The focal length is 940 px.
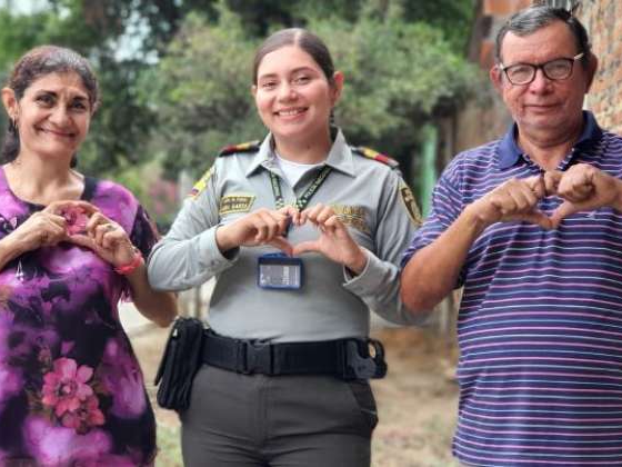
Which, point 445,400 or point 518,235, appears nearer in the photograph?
point 518,235

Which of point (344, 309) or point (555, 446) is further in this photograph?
point (344, 309)

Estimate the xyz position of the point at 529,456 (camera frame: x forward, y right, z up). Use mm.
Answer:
(2152, 500, -510)

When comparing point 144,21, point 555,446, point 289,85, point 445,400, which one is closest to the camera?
point 555,446

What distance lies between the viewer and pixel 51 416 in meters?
2.52

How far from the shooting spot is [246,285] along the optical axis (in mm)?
2590

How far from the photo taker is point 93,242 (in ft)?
8.39

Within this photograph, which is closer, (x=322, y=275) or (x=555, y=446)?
(x=555, y=446)

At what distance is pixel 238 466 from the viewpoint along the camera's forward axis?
250 centimetres

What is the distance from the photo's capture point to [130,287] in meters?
2.73

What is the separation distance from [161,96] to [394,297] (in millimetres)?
7025

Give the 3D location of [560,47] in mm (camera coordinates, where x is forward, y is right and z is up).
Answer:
(2243, 595, 444)

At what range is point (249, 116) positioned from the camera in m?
8.24

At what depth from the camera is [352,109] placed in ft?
26.3

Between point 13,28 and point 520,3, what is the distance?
8676 millimetres

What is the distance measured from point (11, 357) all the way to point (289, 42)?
112 centimetres

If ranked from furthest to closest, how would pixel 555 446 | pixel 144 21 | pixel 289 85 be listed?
pixel 144 21, pixel 289 85, pixel 555 446

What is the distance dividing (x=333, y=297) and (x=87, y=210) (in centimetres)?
71

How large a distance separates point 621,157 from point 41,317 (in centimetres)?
154

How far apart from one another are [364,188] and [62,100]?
0.87 m

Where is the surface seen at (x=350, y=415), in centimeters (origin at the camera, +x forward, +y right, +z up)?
(251, 11, -48)

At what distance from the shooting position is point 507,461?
217 cm

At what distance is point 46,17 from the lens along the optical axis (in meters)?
13.0
